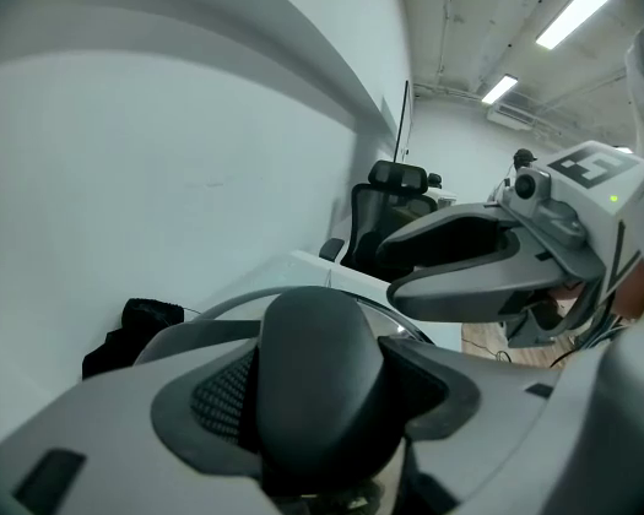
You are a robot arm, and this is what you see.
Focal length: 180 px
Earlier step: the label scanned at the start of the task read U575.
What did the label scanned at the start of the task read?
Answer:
The label read U575.
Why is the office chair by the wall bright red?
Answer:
The office chair isn't red; it is black.
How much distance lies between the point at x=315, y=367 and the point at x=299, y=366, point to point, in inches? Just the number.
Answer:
0.3
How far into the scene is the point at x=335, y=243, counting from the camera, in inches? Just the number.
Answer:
36.3
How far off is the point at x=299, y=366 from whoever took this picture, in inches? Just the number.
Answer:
3.3
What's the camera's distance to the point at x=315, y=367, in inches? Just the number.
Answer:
3.2
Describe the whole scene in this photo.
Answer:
A wide-angle camera looks over grey and black gripper parts, with another grey gripper carrying a black and white square marker on the right. Behind them are a white wall, a pale table surface and a black office chair. Bright rectangular lights hang from the ceiling at the upper right.
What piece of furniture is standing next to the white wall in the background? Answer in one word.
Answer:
Chair
